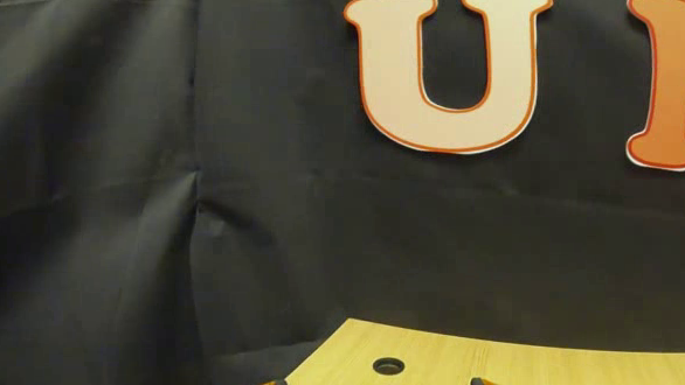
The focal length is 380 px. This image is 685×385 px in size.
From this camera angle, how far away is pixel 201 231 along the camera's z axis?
616 mm

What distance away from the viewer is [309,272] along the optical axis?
27.12 inches

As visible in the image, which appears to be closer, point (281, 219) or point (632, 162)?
point (632, 162)

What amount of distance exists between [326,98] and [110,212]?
42.5 cm

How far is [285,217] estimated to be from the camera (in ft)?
2.22

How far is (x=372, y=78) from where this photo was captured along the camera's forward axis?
593mm

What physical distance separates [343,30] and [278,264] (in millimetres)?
494

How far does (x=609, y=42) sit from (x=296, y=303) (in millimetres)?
750

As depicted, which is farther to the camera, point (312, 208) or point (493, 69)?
point (312, 208)

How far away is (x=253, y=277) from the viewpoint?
2.158 feet

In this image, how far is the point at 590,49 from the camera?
422 mm

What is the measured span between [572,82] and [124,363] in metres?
0.87

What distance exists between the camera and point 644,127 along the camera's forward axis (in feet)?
1.32

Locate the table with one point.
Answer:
[568, 372]

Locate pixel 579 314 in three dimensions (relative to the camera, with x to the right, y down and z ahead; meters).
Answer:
(0.392, 0.223, 0.499)

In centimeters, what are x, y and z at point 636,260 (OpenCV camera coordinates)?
(45.5, 10.8, 44.1)

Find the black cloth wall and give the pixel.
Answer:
(42, 156)

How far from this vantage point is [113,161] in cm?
53.5
